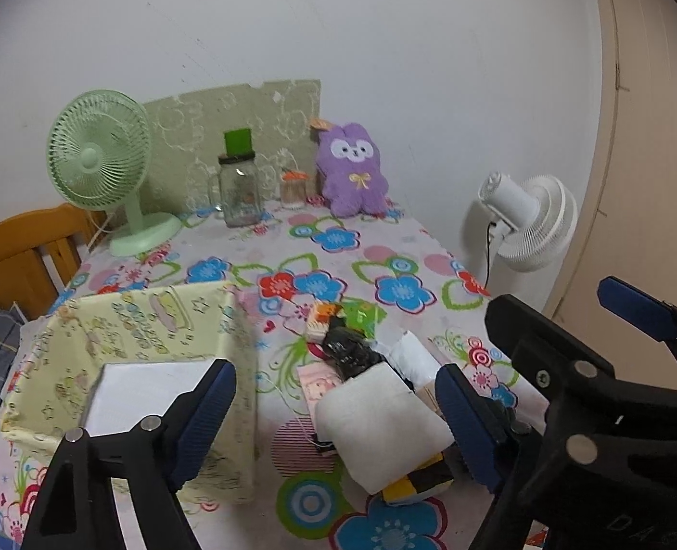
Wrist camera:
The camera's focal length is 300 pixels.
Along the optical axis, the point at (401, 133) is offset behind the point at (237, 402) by 495 mm.
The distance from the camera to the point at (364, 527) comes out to 154 mm.
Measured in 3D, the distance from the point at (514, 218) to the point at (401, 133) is 360 mm.
